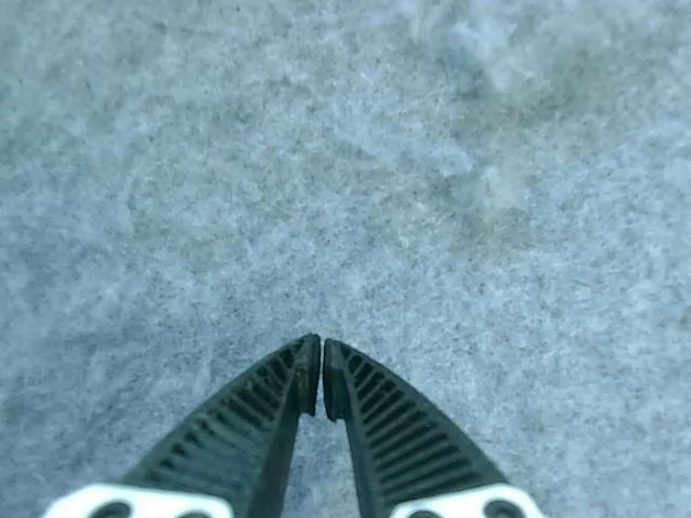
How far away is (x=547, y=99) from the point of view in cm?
15.0

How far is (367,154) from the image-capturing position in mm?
150

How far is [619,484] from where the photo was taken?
0.131 metres

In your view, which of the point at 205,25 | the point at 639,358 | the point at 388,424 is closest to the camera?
the point at 388,424

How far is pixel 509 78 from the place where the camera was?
15.2 centimetres

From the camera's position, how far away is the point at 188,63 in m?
0.158

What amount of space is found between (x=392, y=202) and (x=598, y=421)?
8.4 cm

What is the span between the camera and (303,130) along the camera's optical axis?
0.152 meters

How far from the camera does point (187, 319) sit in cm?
14.4

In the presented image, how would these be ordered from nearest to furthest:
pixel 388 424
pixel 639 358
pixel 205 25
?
pixel 388 424 → pixel 639 358 → pixel 205 25

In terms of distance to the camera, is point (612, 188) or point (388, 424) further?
point (612, 188)

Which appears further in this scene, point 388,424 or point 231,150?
point 231,150

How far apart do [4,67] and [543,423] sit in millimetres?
201

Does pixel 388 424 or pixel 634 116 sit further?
pixel 634 116

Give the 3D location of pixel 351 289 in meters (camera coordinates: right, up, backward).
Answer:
(-0.002, -0.009, -0.143)

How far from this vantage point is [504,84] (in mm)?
152

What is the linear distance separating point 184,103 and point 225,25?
2.9cm

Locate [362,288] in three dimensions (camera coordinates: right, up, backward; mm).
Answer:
(1, -9, -143)

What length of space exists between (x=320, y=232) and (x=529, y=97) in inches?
3.02

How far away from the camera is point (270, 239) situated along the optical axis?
147 millimetres

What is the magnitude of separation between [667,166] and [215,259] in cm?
13.8

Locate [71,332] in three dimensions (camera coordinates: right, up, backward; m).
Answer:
(-0.085, -0.022, -0.145)

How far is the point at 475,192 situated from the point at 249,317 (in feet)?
0.252
